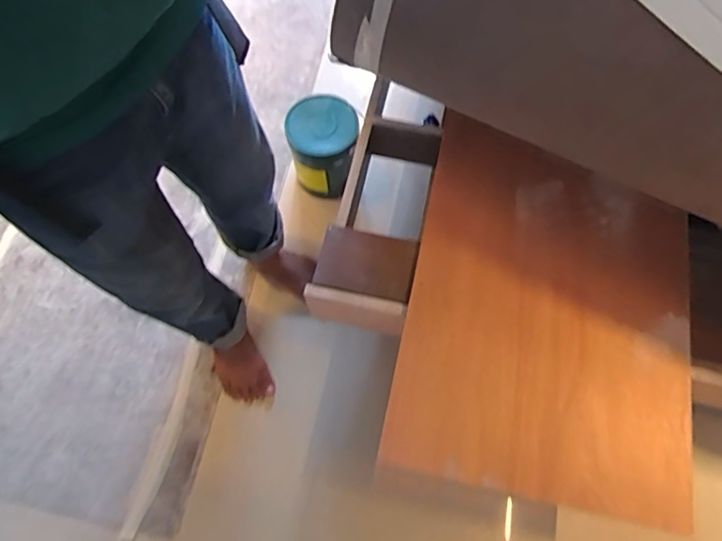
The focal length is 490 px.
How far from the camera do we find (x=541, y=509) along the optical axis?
98.9 cm

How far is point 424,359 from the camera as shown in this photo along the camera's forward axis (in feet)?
2.65

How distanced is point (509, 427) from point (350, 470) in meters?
0.39

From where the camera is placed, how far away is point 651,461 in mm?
733

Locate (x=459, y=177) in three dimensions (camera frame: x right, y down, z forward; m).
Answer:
(0.186, -0.177, 0.935)

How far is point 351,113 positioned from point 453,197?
369mm

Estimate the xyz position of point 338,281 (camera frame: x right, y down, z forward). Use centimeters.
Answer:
(-4.0, 1.9, 86.6)

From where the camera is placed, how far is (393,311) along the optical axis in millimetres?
862

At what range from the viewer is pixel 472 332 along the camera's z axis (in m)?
0.82

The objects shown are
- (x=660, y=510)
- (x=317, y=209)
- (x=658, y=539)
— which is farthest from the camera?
(x=317, y=209)

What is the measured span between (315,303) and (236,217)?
0.698 ft

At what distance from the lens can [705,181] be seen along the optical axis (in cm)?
62.6

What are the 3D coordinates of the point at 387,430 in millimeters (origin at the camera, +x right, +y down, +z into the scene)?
(41, 245, 756)

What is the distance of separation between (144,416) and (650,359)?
1004 millimetres

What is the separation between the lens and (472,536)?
40.17 inches

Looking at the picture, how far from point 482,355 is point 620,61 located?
471mm

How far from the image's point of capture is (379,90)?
3.388ft

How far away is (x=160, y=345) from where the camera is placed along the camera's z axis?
1133 mm

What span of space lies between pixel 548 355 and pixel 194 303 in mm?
579

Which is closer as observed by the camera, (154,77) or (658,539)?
(154,77)

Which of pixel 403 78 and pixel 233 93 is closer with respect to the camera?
pixel 233 93

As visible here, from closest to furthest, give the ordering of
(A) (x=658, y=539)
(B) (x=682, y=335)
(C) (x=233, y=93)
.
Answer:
(C) (x=233, y=93) < (B) (x=682, y=335) < (A) (x=658, y=539)

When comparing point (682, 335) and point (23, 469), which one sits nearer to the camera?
point (682, 335)
